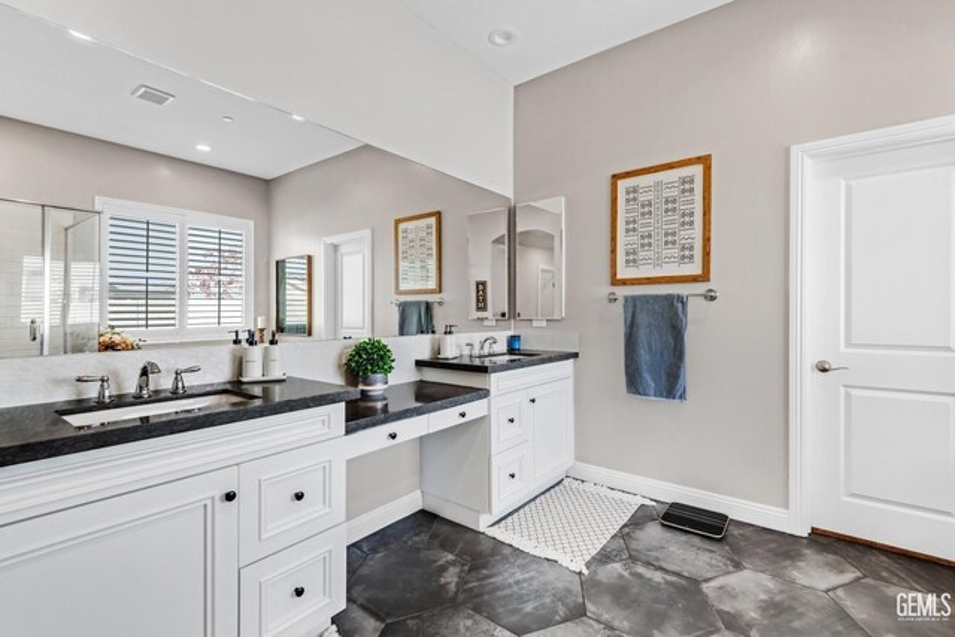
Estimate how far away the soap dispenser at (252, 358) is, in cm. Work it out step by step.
Opposite edges: (252, 330), (250, 381)
True size ≈ 21.2 cm
Size in pixels = √((252 − 250)² + (381 − 330)²) = 51 px
Focal length ≈ 460 px
Depth = focal length × true size / size in pixels = 460 × 21.2 / 51 = 191.2 cm
